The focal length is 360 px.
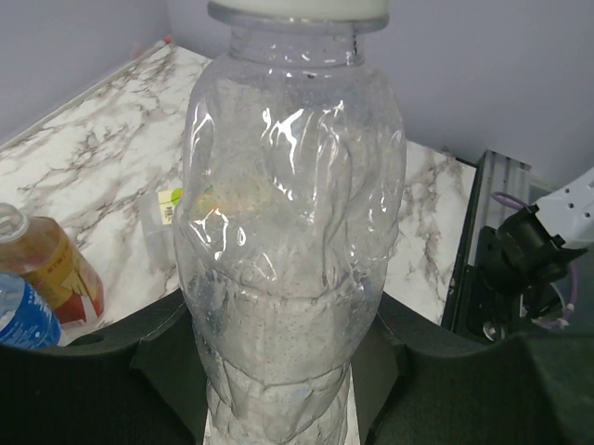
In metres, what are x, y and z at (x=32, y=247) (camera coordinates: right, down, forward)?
(-0.234, 0.018, 0.315)

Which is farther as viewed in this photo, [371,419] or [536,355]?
[371,419]

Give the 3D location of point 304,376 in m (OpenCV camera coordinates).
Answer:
(0.001, 0.038, 0.093)

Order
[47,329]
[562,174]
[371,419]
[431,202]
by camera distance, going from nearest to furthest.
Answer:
[371,419] → [47,329] → [431,202] → [562,174]

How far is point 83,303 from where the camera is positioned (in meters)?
0.394

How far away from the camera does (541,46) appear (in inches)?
22.28

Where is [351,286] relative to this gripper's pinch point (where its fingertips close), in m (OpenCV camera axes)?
(0.020, -0.004, -0.057)

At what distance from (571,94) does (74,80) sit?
86.0cm

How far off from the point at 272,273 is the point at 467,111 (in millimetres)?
724

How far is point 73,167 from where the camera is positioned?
0.563 m

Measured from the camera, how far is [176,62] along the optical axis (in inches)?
30.14

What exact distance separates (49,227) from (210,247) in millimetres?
325

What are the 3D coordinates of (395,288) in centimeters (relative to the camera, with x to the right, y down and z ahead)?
(13.7, 8.9, 52.1)

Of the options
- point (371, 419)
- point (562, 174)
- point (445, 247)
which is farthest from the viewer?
point (562, 174)

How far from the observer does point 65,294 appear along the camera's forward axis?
1.191 feet

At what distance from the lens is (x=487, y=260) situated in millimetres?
539

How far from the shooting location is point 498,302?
51.9cm

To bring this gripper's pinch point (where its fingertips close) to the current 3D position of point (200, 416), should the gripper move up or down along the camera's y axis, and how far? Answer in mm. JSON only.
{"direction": "down", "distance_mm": 40}

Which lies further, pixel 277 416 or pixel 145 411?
pixel 277 416

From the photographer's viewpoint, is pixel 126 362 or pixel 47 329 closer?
pixel 126 362

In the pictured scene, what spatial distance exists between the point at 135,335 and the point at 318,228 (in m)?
0.047

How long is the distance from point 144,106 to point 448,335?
71.7cm

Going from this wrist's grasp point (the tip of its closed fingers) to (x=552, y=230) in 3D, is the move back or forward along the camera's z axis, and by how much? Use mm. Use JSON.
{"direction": "forward", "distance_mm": 266}

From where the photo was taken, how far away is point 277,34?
0.074 meters

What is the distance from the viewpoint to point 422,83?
686 millimetres

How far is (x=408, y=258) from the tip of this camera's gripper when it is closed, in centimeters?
44.4

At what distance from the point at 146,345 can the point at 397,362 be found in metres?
0.049
